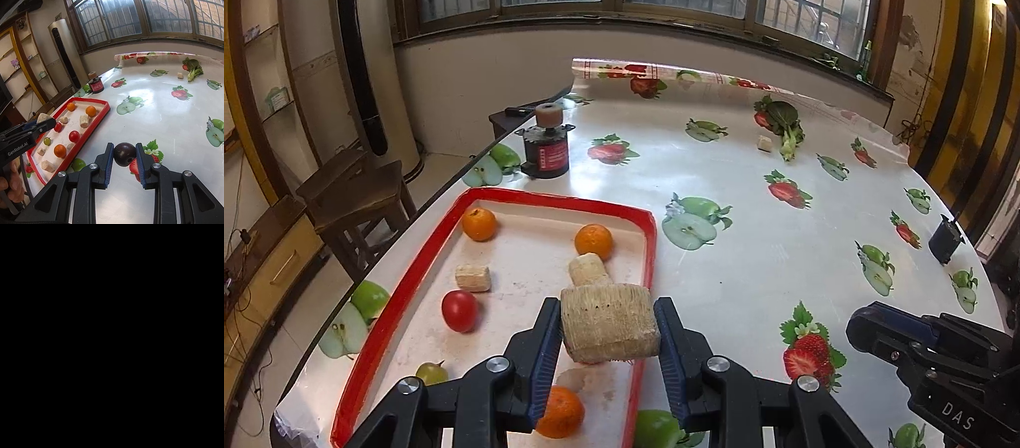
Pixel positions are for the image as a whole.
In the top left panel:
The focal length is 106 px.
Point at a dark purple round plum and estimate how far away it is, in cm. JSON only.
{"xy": [124, 156], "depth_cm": 11.1}
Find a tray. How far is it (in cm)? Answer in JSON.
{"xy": [93, 127], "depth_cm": 27.5}
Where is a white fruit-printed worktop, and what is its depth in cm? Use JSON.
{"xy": [164, 120], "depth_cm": 25.2}
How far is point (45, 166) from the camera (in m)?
0.19
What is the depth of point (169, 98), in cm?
30.4
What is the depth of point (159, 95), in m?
0.33
